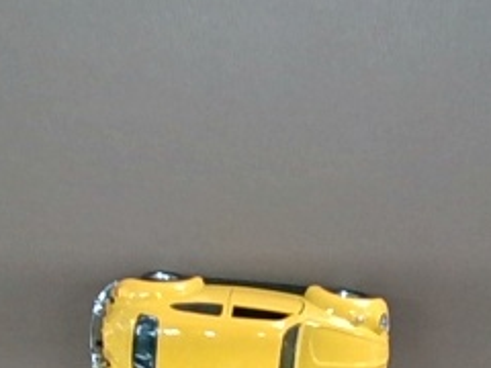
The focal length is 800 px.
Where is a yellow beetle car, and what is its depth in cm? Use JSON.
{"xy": [217, 346], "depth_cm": 26.9}
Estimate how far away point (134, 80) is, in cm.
28.9
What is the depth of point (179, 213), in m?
0.298
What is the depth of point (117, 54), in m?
0.287
